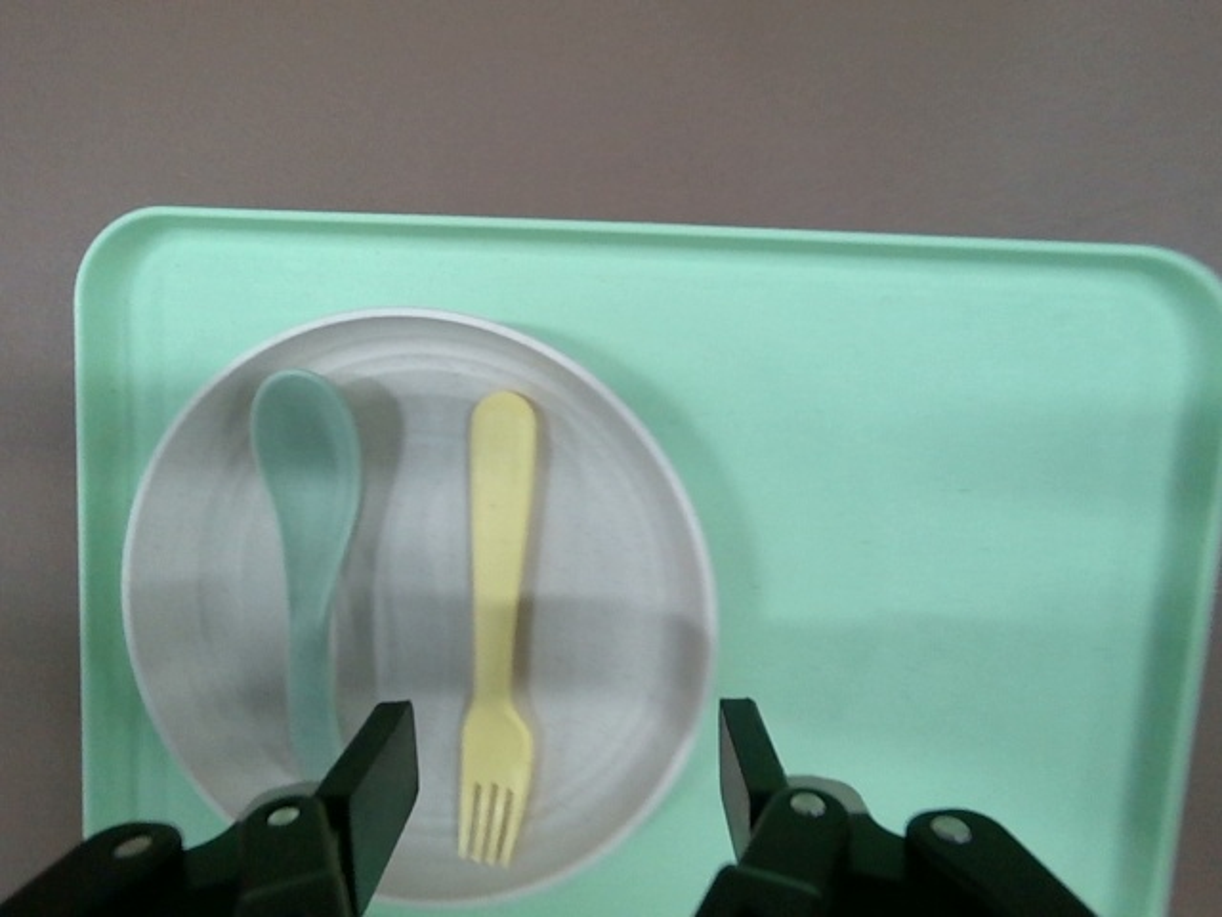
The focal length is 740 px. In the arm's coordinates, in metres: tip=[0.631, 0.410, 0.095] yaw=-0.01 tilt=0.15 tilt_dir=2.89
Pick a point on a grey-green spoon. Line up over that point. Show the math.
Grey-green spoon: pixel (302, 428)
Spot straight below the gripper: (619, 613)
Gap right in the picture ~ -0.106 m
Gap up in the picture ~ 0.065 m
Picture right, in the arm's axes = (cos(yaw), sin(yaw)) = (cos(-0.01), sin(-0.01)) = (1.000, -0.010)
Picture up, in the arm's axes = (-sin(yaw), cos(yaw)) = (0.010, 1.000)
Move = gap right * picture right + gap up * picture up = -0.106 * (1.000, -0.010) + 0.065 * (0.010, 1.000) = (-0.105, 0.066) m
Target = tip + move = (0.631, 0.410) + (-0.105, 0.066) = (0.526, 0.476) m
Distance to move = sqrt((-0.105)**2 + 0.066**2) = 0.124 m
Lined up before the move (within 0.02 m)? 0.124 >= 0.02, so no
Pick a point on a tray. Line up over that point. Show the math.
Tray: pixel (940, 447)
Spot straight below the gripper: (619, 613)
Gap right in the picture ~ 0.105 m
Gap up in the picture ~ 0.055 m
Picture right, in the arm's axes = (cos(yaw), sin(yaw)) = (cos(-0.01), sin(-0.01)) = (1.000, -0.010)
Picture up, in the arm's axes = (-sin(yaw), cos(yaw)) = (0.010, 1.000)
Move = gap right * picture right + gap up * picture up = 0.105 * (1.000, -0.010) + 0.055 * (0.010, 1.000) = (0.106, 0.054) m
Target = tip + move = (0.631, 0.410) + (0.106, 0.054) = (0.737, 0.464) m
Distance to move = sqrt(0.106**2 + 0.054**2) = 0.119 m
Lined up before the move (within 0.02 m)? 0.119 >= 0.02, so no
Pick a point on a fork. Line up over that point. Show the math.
Fork: pixel (499, 744)
Spot straight below the gripper: (619, 613)
Gap right in the picture ~ -0.043 m
Gap up in the picture ~ -0.046 m
Picture right, in the arm's axes = (cos(yaw), sin(yaw)) = (cos(-0.01), sin(-0.01)) = (1.000, -0.010)
Picture up, in the arm's axes = (-sin(yaw), cos(yaw)) = (0.010, 1.000)
Move = gap right * picture right + gap up * picture up = -0.043 * (1.000, -0.010) + (-0.046) * (0.010, 1.000) = (-0.043, -0.046) m
Target = tip + move = (0.631, 0.410) + (-0.043, -0.046) = (0.588, 0.364) m
Distance to move = sqrt((-0.043)**2 + (-0.046)**2) = 0.063 m
Lined up before the move (within 0.02 m)? 0.063 >= 0.02, so no
